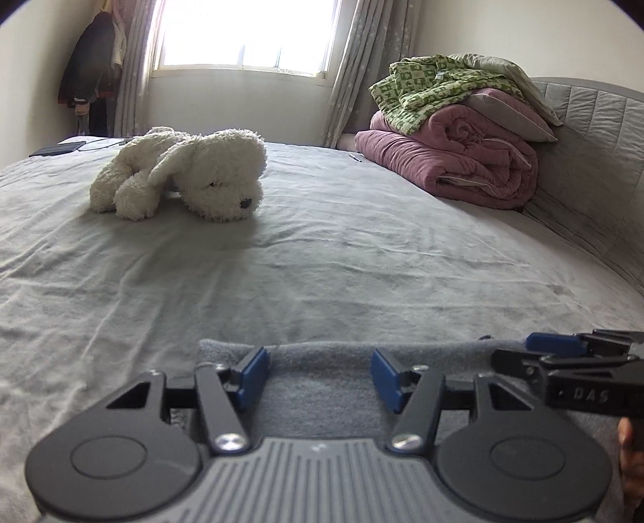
Operator: what's the real distance the spot at (435, 314) to the spot at (369, 305)
(Unit: cm)
Robot: 7 centimeters.
Operator: what's the real distance the spot at (282, 109) to the spot at (426, 292)
(Unit: cm)
Robot: 225 centimeters.
Operator: what's the real distance the spot at (349, 91) to the spot at (198, 131)
(Unit: cm)
Robot: 120 centimeters.
Operator: From the camera, how far is the spot at (369, 305), in cm?
Robot: 26 centimeters.
Operator: What depth would a depth sensor at the camera report for the spot at (282, 109), in cm?
Robot: 205 centimeters.
Operator: Find the depth of the spot at (349, 91). (Unit: cm)
Robot: 190 centimeters.
Operator: depth of the spot at (435, 314)
(Unit: cm)
Robot: 26 centimeters.
